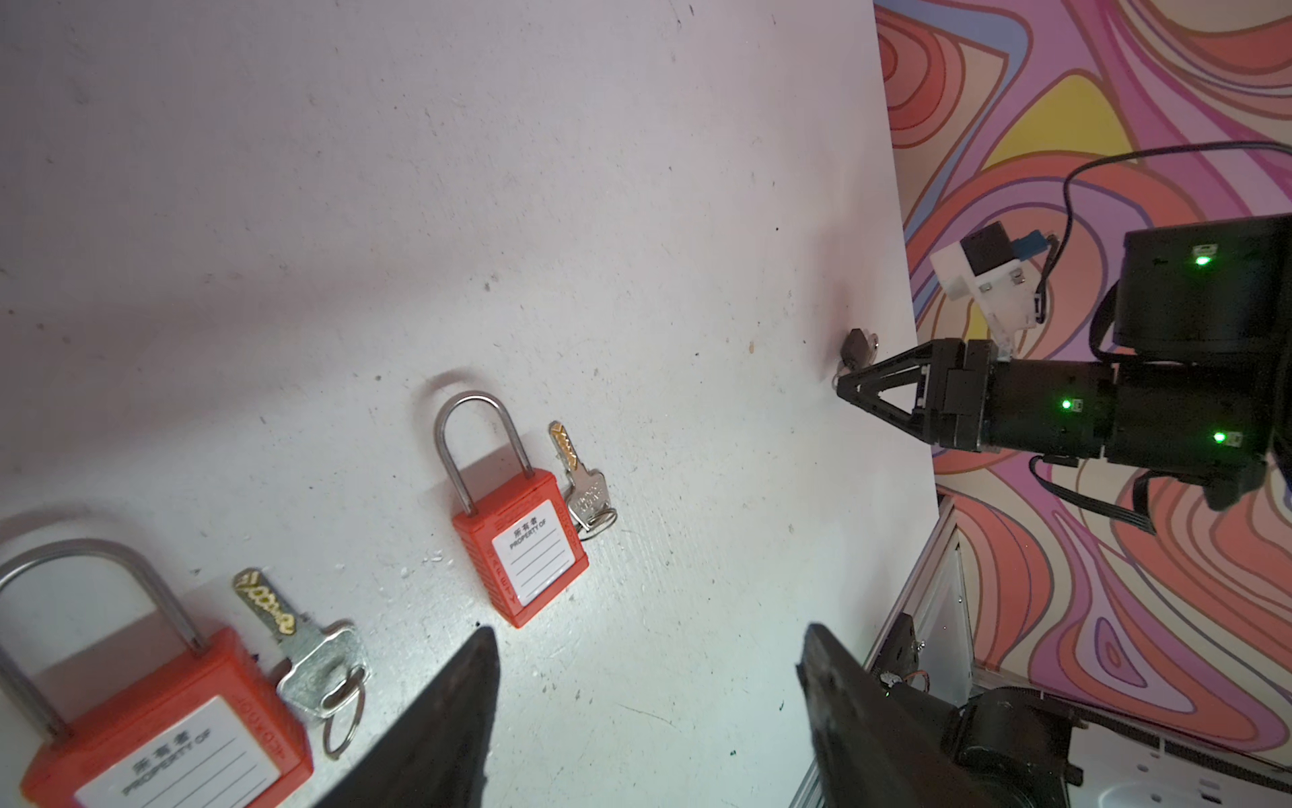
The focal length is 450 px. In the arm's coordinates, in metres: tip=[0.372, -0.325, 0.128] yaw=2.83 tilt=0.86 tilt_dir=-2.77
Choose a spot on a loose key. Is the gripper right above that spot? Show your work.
Loose key: at (301, 644)
Spot straight below the gripper: (459, 549)
Gap right in the image ≈ -0.047 m
Gap up in the image ≈ -0.021 m
Image right, in the arm's axes = (cos(yaw), sin(yaw)) = (cos(2.83), sin(2.83)) = (-0.952, 0.307)
Image up, in the arm's axes = (-sin(yaw), cos(yaw)) = (-0.307, -0.952)
Move = gap right × image right + gap up × image up = -0.047 × (-0.952, 0.307) + (-0.021) × (-0.307, -0.952) = (0.051, 0.006) m
Target = tip + move = (0.372, -0.325) + (0.051, 0.006) = (0.423, -0.319) m
Distance to move = √(0.051² + 0.006²) = 0.051 m
Lined up (within 0.02 m)? 0.051 ≥ 0.02, so no
